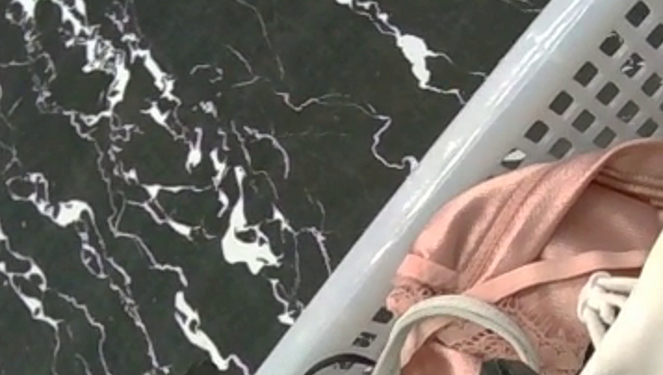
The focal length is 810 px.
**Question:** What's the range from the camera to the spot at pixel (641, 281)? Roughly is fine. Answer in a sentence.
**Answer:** The spot at pixel (641, 281) sits about 0.18 m away.

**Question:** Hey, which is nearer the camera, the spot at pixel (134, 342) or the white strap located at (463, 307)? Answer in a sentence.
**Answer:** The white strap located at (463, 307) is closer to the camera.

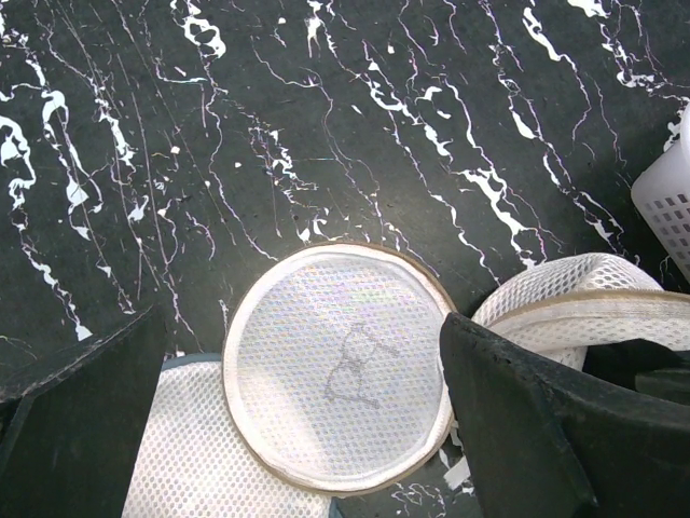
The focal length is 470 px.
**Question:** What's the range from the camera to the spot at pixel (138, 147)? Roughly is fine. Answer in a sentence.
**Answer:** The spot at pixel (138, 147) sits about 0.34 m away.

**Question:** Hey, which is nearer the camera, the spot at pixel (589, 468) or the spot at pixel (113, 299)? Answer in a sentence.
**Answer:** The spot at pixel (589, 468) is closer to the camera.

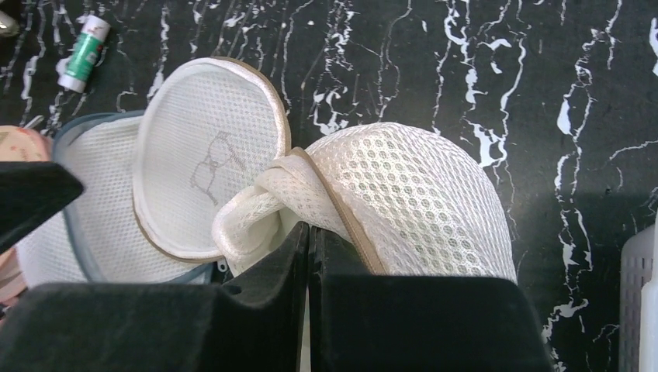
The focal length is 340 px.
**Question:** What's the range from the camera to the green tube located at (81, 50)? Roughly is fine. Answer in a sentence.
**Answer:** The green tube located at (81, 50) sits about 0.35 m away.

